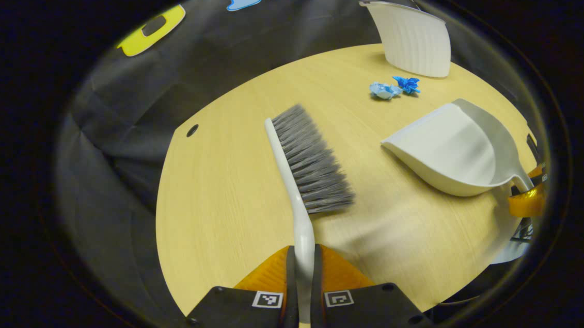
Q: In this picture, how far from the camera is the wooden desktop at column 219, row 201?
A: 26.2 centimetres
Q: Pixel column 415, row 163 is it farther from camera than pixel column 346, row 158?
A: nope
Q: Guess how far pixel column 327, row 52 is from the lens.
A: 53.4 centimetres
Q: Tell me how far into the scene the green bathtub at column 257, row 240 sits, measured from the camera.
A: not in this picture
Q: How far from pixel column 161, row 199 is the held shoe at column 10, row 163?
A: held shoe not visible
